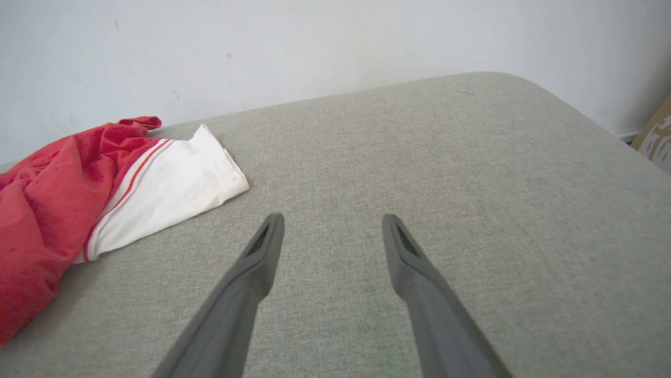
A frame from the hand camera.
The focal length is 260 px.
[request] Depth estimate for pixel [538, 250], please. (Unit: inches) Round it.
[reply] 6
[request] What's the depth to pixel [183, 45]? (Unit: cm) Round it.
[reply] 42
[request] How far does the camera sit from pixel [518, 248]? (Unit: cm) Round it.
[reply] 16
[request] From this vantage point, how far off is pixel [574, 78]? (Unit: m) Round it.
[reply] 0.51
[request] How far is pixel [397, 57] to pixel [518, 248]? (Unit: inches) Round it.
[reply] 16
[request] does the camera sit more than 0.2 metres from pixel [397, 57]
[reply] yes
